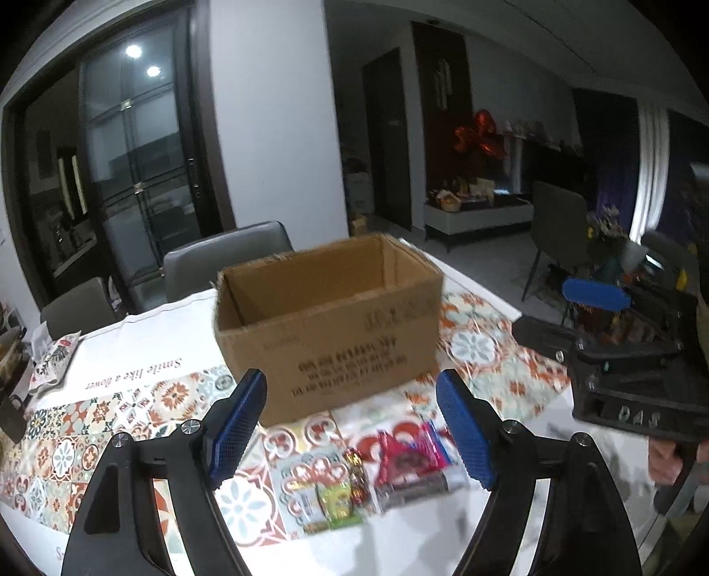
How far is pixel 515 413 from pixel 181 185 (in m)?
1.551

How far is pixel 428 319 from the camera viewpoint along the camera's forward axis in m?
0.283

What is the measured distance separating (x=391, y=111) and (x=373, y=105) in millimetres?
442

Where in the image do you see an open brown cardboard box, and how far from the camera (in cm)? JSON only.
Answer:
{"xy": [328, 324], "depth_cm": 23.9}

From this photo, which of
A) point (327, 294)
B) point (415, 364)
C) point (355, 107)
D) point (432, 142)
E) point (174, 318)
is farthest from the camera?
point (355, 107)

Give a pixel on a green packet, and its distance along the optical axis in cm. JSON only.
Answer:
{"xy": [339, 505], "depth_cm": 20.1}

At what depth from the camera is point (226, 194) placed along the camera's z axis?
1.153m

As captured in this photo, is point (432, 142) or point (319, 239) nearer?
point (319, 239)

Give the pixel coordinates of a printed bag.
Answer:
(53, 361)

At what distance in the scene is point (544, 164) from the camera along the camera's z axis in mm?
2564

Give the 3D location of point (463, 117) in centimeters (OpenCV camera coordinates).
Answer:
(109.2, -179.0, 204.0)

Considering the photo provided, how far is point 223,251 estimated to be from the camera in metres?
0.647

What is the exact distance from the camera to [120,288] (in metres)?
1.175

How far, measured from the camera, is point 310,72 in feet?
3.220

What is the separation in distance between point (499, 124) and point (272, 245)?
9.834 ft

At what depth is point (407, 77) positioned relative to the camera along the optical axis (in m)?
1.914

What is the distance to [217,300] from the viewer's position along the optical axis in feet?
0.852

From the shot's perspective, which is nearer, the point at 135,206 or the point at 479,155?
the point at 135,206

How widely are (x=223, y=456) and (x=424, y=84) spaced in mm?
2725

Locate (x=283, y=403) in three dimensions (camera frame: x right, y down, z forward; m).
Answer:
(-0.074, 0.111, 0.275)
